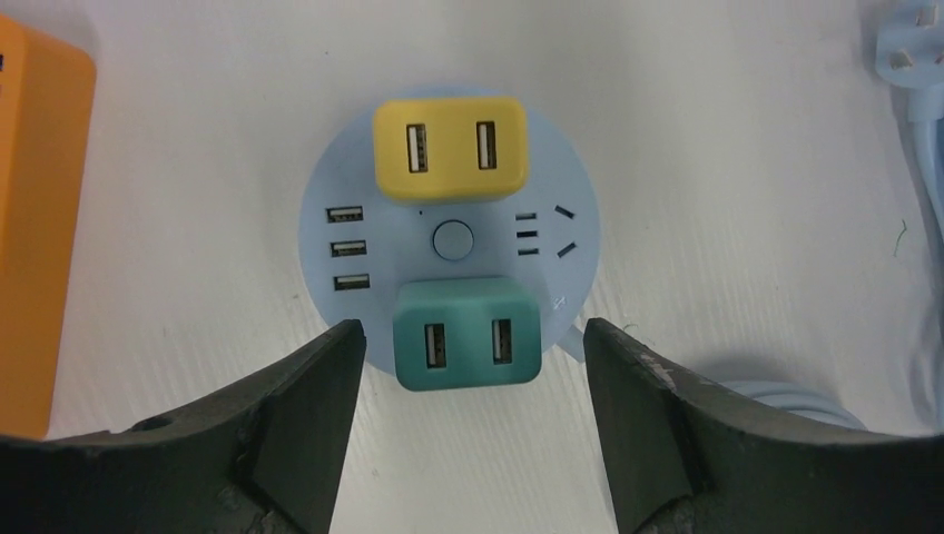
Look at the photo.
[request] If you listed the objects in the order a Hebrew reader scans a line, which comes last, the round blue socket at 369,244 or the orange socket strip? Answer in JSON.
[reply] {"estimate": "the orange socket strip"}
[request] Which side of the teal plug at 466,319, left or right as the camera sees it, would you poke so that it slides closer to the orange socket strip? Answer in JSON.
[reply] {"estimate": "right"}
